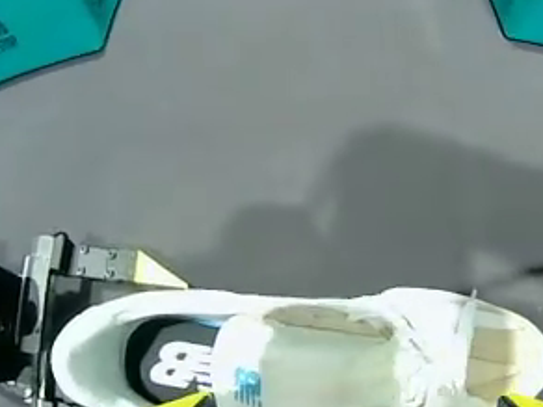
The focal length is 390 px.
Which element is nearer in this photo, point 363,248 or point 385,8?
point 363,248

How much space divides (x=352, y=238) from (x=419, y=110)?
0.399 feet

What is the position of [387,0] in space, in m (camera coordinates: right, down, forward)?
(0.101, -0.203, 0.340)

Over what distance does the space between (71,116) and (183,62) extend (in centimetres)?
11.8

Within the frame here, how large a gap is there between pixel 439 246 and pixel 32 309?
0.28 metres

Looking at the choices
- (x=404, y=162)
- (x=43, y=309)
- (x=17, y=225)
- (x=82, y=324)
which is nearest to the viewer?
(x=82, y=324)

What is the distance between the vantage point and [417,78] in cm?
30.9

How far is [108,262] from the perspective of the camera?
0.24 meters

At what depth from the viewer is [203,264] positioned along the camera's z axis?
0.924 feet

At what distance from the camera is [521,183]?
272 mm

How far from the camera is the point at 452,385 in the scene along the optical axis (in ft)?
0.55

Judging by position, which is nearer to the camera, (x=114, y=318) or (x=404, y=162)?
(x=114, y=318)

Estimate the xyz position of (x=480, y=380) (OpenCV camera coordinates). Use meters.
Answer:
(0.112, 0.095, 0.177)

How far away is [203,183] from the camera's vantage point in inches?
11.82

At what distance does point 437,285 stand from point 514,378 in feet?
0.30

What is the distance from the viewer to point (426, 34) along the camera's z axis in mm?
323

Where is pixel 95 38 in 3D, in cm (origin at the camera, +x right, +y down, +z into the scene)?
(-18.2, -16.7, 34.4)

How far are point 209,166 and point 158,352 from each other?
143 millimetres

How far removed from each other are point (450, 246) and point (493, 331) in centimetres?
8.8

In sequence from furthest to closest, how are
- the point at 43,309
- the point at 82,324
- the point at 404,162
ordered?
the point at 404,162 → the point at 43,309 → the point at 82,324

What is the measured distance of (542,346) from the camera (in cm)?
18.3

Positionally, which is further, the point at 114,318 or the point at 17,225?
the point at 17,225

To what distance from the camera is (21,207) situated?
319 mm
